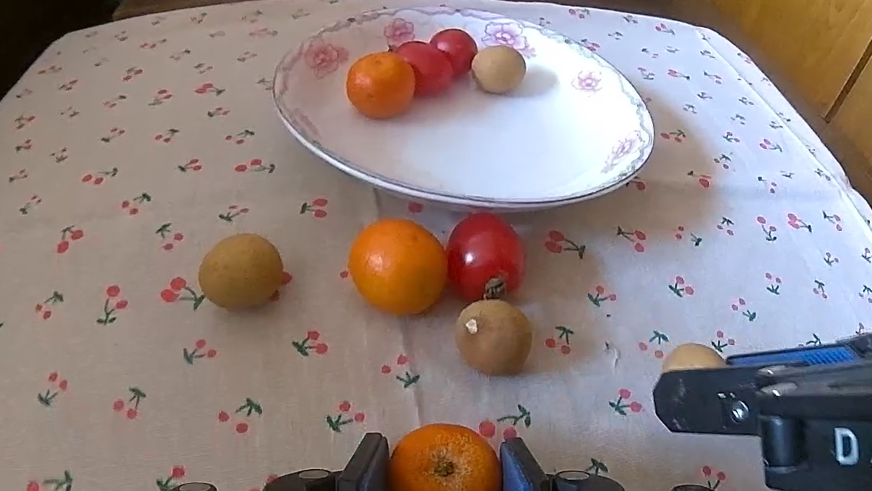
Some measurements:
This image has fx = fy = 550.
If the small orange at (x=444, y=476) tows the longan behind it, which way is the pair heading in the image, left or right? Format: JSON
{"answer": "right"}

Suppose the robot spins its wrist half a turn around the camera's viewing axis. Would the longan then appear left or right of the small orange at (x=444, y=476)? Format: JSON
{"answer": "right"}

